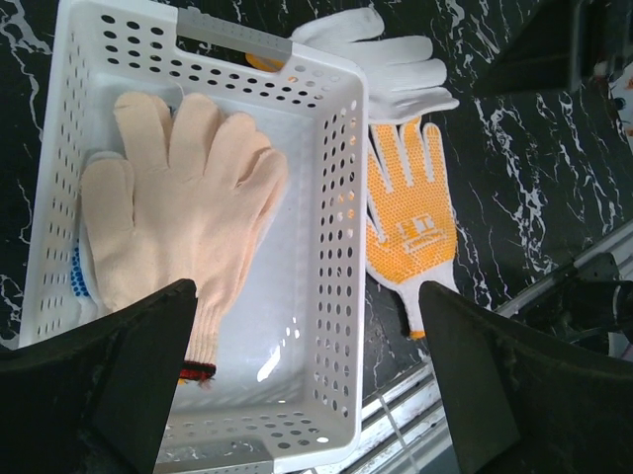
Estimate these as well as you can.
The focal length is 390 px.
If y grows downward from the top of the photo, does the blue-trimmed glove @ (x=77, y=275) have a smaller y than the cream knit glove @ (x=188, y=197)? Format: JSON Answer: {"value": "no"}
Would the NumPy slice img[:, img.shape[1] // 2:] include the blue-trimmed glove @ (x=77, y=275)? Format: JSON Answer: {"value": "no"}
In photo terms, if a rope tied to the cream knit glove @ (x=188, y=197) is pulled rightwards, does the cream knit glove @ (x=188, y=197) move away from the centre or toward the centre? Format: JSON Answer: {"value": "toward the centre"}
